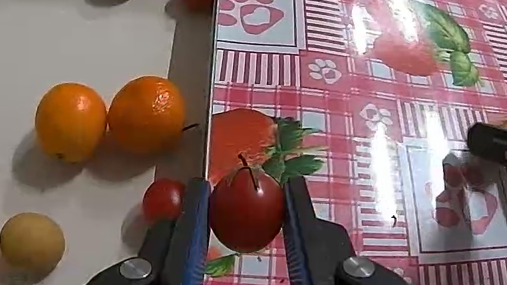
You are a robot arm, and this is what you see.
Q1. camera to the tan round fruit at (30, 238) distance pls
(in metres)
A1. 0.136 m.

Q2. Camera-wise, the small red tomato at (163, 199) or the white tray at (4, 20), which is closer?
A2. The small red tomato.

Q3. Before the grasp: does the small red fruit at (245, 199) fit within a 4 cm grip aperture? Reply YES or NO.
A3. YES.

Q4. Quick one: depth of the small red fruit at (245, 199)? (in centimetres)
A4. 10.8 cm.

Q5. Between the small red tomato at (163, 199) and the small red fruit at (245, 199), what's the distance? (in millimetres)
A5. 63 mm.

